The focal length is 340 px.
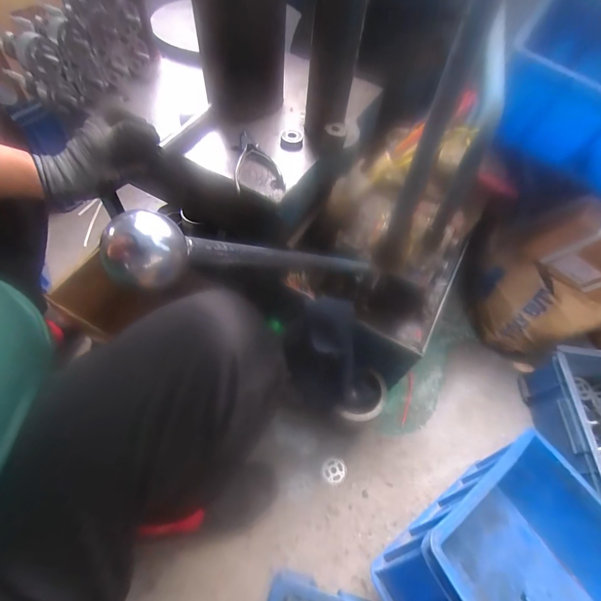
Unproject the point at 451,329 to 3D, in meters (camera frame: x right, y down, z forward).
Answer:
(0.374, 0.071, 0.842)

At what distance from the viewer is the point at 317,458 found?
674 millimetres

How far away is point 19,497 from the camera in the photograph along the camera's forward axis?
28.2 cm

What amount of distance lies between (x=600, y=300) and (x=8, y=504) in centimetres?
98.1

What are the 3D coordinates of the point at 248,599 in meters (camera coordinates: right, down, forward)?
(-0.085, 0.495, 0.563)

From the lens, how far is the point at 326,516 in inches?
25.09

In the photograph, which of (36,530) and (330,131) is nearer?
(36,530)

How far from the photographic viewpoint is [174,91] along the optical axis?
2.033 feet

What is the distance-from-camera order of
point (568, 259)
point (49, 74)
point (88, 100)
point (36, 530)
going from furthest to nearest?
point (568, 259) → point (88, 100) → point (49, 74) → point (36, 530)

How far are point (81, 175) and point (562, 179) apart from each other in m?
0.76

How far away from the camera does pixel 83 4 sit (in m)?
0.45

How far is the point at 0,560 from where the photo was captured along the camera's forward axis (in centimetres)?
26.8

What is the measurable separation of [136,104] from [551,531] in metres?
1.03

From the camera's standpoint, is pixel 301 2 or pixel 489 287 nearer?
pixel 301 2

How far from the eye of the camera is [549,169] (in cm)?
58.7

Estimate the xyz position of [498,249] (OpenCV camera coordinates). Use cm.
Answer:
(41.1, -10.5, 70.6)

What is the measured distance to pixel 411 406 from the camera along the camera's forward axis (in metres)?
0.75

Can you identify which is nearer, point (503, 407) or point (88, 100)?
point (88, 100)

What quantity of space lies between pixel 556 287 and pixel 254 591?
0.81 metres

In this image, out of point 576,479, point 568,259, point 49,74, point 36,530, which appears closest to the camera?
point 36,530

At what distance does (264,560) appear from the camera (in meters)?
0.60

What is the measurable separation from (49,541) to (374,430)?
0.58 m

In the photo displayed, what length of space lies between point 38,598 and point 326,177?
554mm
